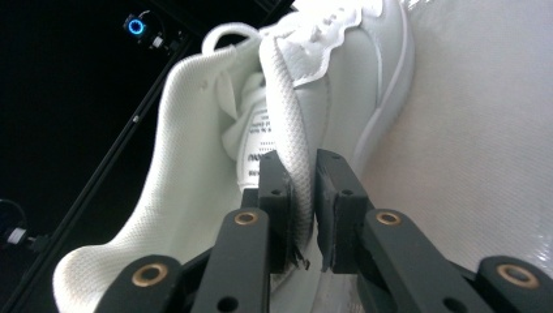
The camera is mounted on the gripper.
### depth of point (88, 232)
about 102.6 cm

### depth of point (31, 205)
about 92.6 cm

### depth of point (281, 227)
about 8.4 cm

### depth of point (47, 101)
about 100.1 cm

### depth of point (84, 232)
about 101.7 cm

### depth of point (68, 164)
about 101.2 cm

